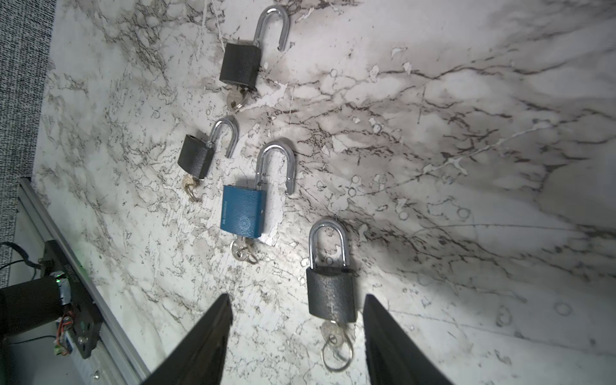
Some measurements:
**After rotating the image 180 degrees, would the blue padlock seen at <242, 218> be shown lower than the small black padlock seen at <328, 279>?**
yes

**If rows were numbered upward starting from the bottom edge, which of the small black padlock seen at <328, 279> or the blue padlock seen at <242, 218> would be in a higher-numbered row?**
the blue padlock

